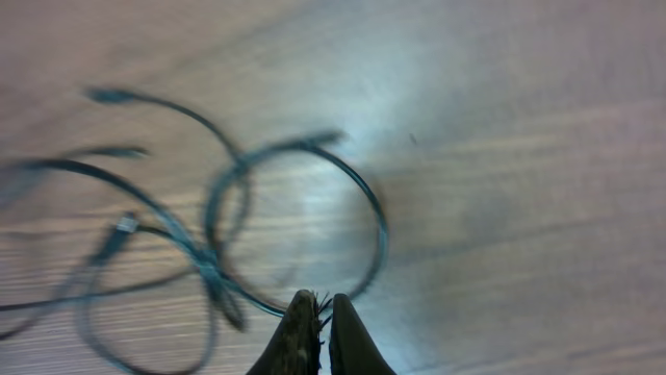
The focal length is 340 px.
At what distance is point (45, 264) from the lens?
28.9 cm

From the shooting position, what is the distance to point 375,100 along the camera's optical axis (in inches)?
9.54

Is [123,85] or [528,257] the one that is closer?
[528,257]

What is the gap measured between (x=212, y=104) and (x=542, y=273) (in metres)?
0.272

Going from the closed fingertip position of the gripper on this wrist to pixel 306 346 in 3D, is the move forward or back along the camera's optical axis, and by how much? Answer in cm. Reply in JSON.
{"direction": "back", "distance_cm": 2.9}

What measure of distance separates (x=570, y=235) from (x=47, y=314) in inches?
16.84

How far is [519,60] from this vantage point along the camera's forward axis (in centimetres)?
22.8

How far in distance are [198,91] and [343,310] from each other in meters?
0.231

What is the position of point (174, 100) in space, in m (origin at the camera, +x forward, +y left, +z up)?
(0.261, 0.121, 0.066)

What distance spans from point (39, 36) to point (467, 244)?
1.225ft

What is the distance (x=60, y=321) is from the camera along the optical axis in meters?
0.293

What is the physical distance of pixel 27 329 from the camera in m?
0.298

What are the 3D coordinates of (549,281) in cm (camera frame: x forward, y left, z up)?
(23.8, -15.7, -6.8)

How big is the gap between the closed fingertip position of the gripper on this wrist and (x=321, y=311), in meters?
0.178

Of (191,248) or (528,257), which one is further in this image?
(191,248)

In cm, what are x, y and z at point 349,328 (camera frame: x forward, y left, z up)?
(7.1, -0.4, -3.0)

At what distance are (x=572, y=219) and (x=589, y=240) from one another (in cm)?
1.9

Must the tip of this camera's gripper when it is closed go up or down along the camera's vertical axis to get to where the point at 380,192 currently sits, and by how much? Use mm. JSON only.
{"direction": "up", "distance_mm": 30}

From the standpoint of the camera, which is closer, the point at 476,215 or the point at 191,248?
the point at 476,215

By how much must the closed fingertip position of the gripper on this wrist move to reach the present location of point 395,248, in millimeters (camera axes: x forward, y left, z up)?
(155, -49, -11)

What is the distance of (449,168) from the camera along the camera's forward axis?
0.787 ft

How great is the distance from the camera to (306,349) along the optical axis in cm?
6.5

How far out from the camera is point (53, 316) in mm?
293

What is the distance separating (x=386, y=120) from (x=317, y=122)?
5.0 cm

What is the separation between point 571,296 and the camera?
23.7 cm
